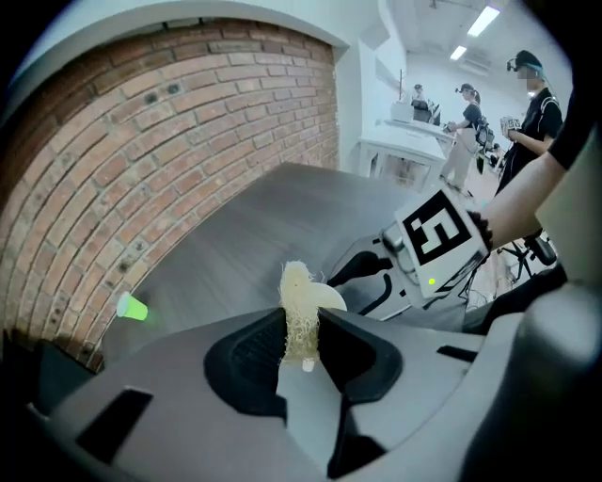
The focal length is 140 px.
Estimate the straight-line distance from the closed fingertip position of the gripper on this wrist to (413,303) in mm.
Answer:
113

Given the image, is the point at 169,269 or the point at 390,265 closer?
the point at 390,265

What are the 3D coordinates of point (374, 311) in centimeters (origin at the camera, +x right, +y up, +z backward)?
(9.0, -8.5, -15.2)

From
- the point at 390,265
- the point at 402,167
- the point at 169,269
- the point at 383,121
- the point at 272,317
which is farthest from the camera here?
the point at 402,167

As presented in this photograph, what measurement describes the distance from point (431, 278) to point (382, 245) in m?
0.081

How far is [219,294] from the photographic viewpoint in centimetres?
30.3

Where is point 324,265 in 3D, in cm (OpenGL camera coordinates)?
(5.5, -5.6, -31.9)

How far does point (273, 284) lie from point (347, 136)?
51.04 inches

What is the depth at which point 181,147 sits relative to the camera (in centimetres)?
32.8

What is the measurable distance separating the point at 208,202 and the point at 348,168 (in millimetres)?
1225

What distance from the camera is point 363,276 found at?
0.774 feet

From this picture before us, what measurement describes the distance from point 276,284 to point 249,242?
15.7cm

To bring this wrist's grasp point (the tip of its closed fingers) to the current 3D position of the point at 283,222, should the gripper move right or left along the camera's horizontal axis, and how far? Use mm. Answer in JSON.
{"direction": "left", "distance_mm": 60}

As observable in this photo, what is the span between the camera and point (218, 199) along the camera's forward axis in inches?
20.40

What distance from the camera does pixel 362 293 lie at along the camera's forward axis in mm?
269

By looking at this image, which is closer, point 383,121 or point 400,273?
point 400,273

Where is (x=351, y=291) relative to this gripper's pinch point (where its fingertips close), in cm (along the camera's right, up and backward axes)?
(9.6, -5.0, -16.6)

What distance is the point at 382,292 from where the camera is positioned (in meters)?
0.263

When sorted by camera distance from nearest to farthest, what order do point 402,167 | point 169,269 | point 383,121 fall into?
point 169,269 < point 383,121 < point 402,167

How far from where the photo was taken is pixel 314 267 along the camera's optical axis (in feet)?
1.047

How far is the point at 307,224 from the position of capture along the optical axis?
40.5 cm

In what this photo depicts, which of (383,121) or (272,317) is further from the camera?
(383,121)

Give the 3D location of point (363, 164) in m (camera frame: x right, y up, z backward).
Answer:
(0.501, 0.617, -1.005)

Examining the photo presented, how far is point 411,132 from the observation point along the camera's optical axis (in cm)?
98.7

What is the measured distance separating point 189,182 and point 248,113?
365mm

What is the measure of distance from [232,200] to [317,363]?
0.598m

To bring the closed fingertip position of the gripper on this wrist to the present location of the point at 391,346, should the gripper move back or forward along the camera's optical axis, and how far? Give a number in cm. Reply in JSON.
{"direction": "back", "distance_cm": 6.0}
